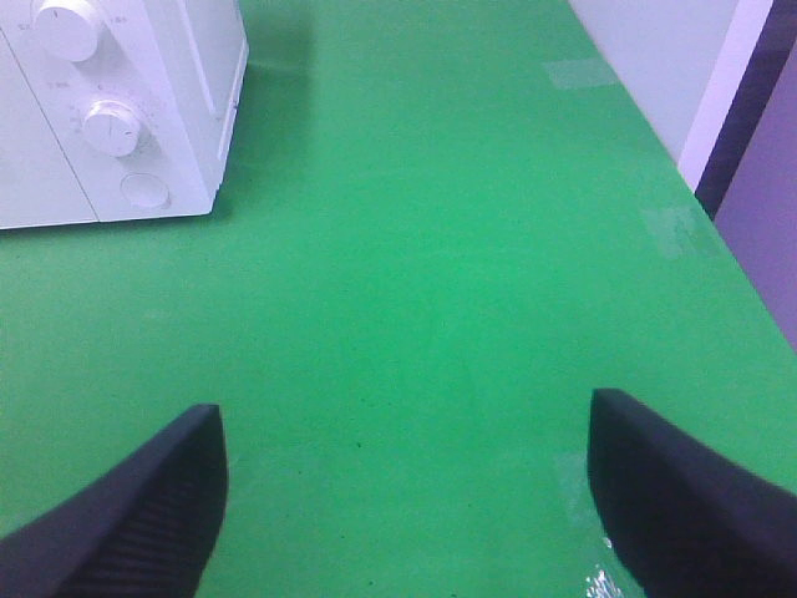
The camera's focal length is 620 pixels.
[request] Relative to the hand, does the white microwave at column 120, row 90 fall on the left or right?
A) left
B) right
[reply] A
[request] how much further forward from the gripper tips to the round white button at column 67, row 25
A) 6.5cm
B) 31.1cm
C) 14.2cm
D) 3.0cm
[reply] B
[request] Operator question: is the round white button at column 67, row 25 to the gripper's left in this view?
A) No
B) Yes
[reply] B
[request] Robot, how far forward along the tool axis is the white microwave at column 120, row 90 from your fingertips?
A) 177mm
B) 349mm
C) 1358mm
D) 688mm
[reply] B
